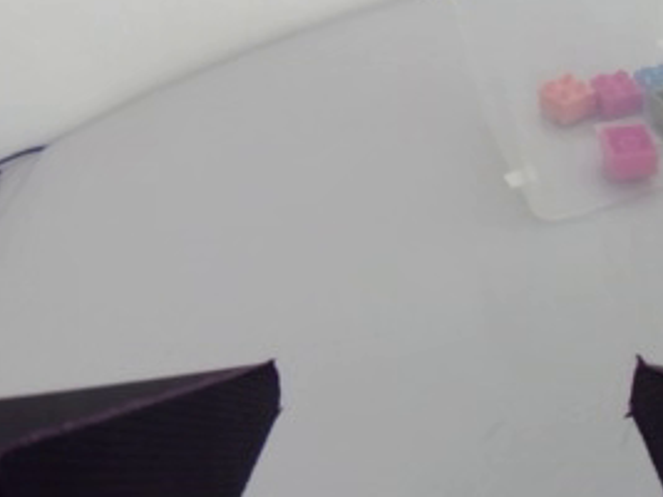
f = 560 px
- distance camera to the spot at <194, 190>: 46.6 centimetres
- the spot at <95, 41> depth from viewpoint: 60.0 centimetres
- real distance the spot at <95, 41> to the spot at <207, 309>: 42.0 centimetres
